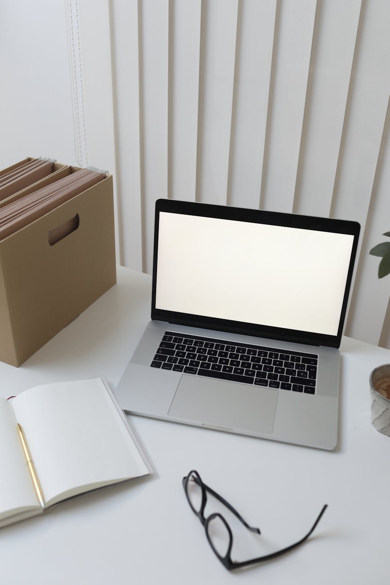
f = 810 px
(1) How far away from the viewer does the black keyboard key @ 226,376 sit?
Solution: Depth: 129.9 centimeters.
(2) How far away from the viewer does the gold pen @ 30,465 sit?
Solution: Depth: 113.0 centimeters.
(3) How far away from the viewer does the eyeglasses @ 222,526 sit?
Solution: Depth: 108.1 centimeters.
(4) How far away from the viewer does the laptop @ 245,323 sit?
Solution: Depth: 138.8 centimeters.
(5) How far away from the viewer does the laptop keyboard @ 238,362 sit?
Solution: Depth: 132.9 centimeters.
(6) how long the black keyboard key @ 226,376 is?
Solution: Around 9.5 centimeters, longest side.
